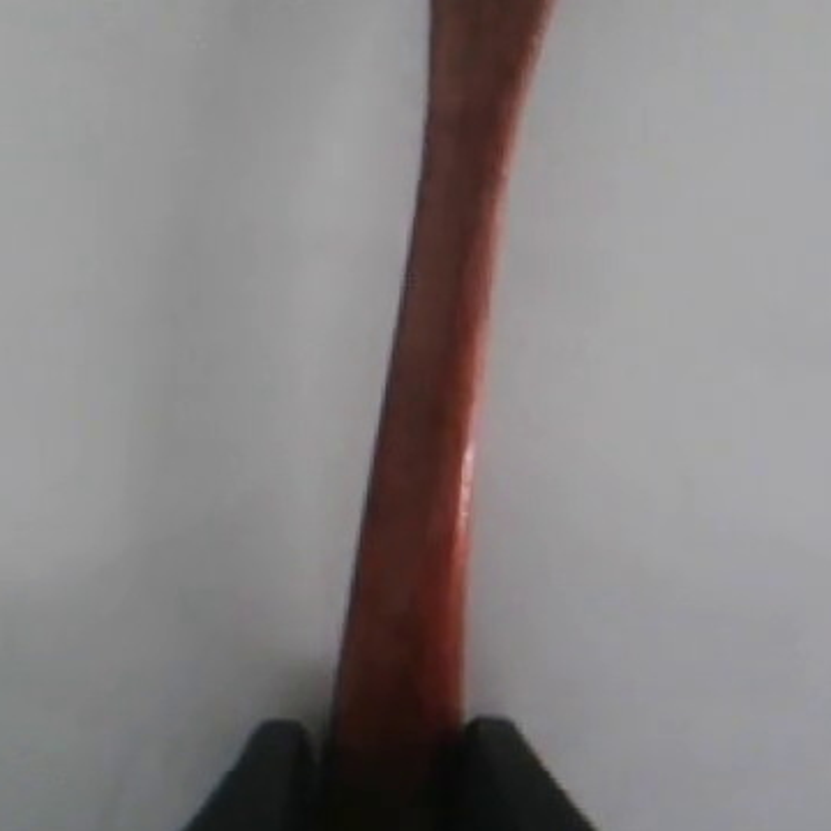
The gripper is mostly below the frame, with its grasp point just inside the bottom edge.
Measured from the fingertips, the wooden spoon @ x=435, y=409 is 4.3 cm away.
